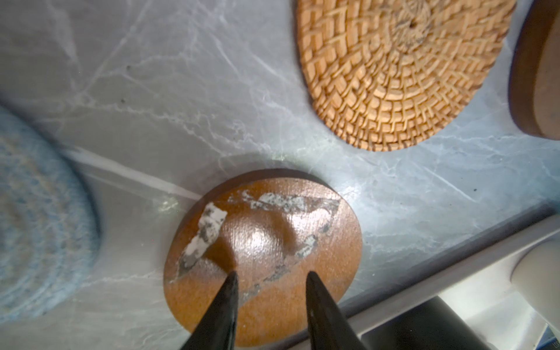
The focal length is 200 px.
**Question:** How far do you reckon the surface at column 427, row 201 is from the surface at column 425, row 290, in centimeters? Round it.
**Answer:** 7

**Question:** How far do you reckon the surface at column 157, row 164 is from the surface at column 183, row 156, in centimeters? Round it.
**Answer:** 1

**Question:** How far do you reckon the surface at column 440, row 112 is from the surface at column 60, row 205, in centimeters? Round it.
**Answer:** 18

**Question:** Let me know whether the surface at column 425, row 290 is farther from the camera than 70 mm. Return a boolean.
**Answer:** true

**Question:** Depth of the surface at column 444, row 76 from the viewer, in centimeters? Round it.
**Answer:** 10

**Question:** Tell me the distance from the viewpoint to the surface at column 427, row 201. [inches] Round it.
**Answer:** 5

